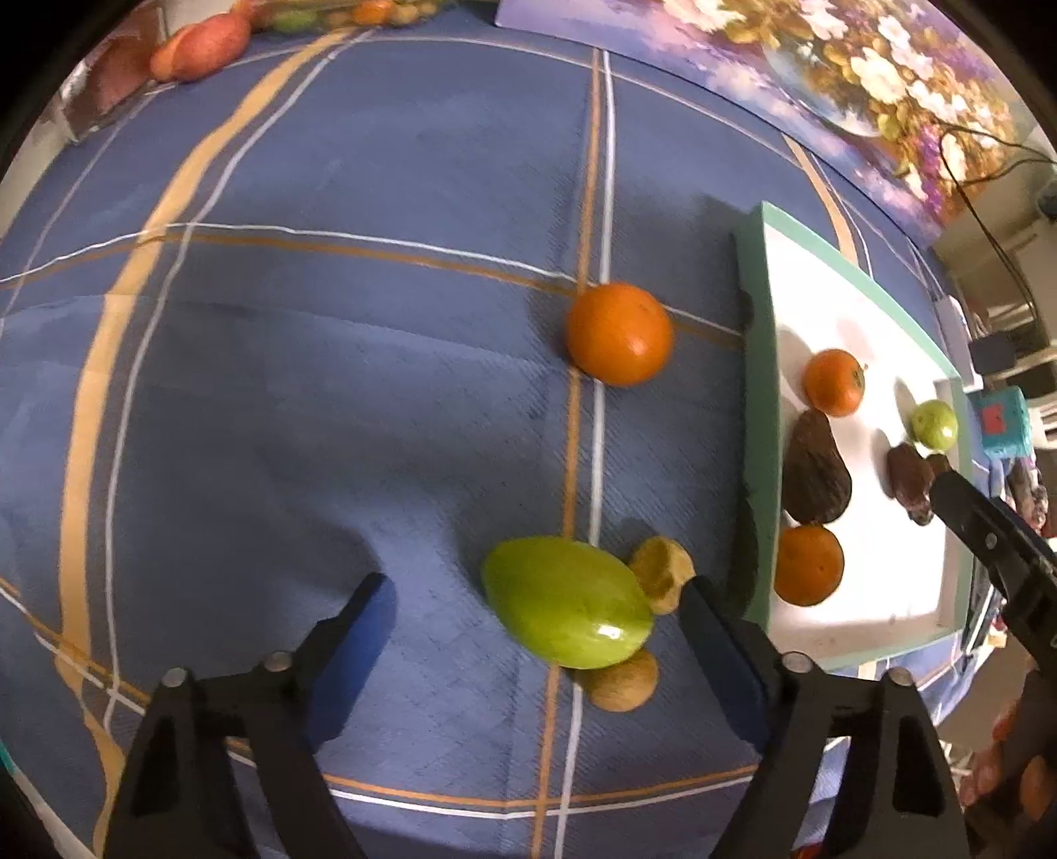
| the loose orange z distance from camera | 12.1 cm |
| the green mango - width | 3.5 cm |
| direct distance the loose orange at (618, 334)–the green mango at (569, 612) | 8.4 cm |
